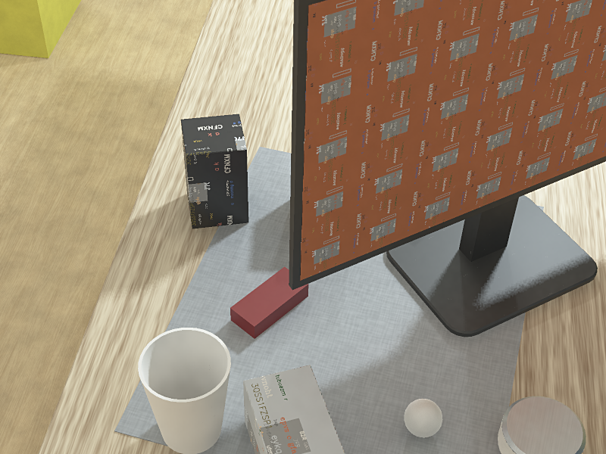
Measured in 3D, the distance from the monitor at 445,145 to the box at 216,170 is 12.0 in.
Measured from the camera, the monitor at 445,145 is 38.7 in away.
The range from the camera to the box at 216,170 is 45.6 in.
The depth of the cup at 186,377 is 39.5 in.
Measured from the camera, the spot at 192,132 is 45.8 in away.
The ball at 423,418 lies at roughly 38.8 in from the camera.
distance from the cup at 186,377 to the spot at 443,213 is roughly 13.0 in
